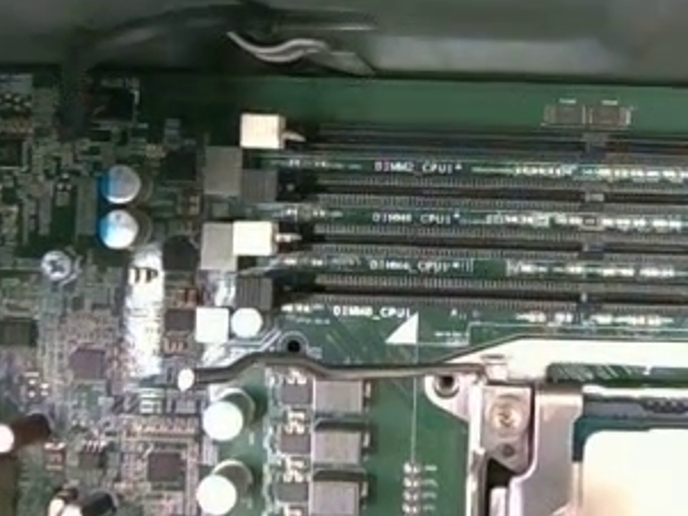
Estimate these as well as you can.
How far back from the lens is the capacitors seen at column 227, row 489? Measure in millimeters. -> Around 190 mm
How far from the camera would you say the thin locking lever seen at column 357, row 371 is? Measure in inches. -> Around 6.8 in
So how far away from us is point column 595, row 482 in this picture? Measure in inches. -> Around 7.0 in
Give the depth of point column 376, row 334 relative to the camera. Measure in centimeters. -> Around 19.1 cm
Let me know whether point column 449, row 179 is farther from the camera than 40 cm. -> No
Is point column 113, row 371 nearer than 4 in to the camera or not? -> No
